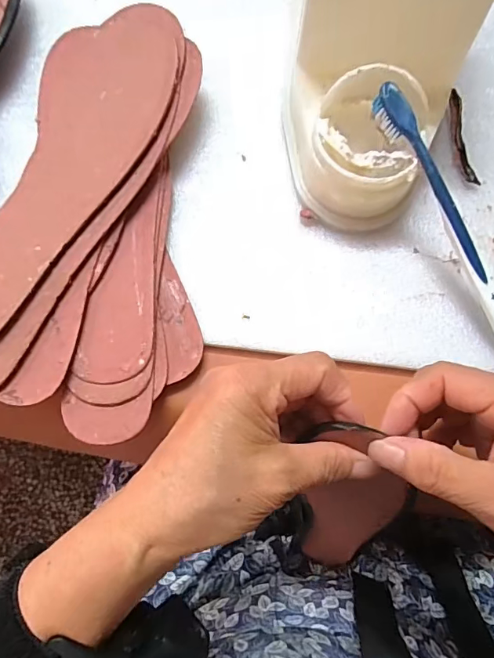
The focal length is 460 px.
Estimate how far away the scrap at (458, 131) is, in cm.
31.4
